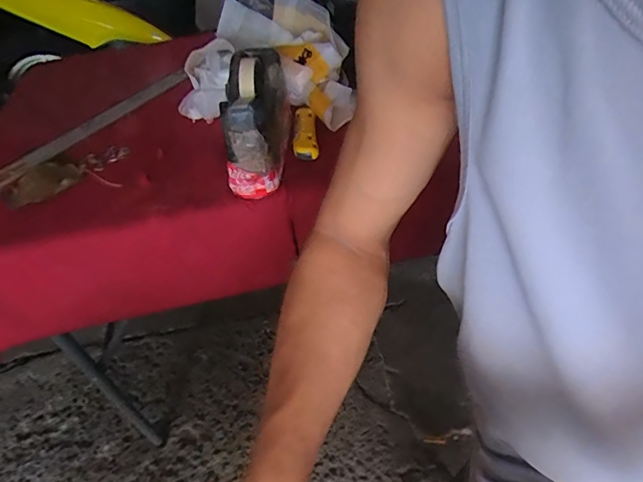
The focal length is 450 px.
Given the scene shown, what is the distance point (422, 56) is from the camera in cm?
21.6

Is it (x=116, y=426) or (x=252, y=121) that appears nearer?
(x=252, y=121)

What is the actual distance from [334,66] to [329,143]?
11.6 centimetres

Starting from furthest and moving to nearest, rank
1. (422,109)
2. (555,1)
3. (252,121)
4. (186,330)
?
(186,330) > (252,121) > (422,109) > (555,1)

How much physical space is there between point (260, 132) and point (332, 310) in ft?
0.875

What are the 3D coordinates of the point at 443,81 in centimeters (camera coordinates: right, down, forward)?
(5.9, -7.8, 22.1)

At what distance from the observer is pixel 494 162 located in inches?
8.41

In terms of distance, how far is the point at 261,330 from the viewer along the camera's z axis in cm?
132.8

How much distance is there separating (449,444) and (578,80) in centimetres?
106.0

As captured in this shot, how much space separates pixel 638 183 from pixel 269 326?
1215 millimetres

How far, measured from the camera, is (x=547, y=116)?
0.192 meters

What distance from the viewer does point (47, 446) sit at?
45.56 inches

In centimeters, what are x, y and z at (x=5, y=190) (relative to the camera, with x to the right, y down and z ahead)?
(-44.2, -7.1, 63.5)

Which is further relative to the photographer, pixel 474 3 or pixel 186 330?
pixel 186 330

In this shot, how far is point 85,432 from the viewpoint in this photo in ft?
3.827

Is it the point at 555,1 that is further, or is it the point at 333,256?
the point at 333,256

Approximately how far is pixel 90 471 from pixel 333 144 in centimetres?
100.6

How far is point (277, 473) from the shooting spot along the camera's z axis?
0.854 ft

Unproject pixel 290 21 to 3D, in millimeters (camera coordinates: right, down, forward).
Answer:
(-49, -349, 722)

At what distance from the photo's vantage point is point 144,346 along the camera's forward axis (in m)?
1.324

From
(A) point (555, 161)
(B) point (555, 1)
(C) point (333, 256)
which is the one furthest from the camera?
(C) point (333, 256)

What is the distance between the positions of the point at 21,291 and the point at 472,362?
544mm

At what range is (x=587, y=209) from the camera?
203mm
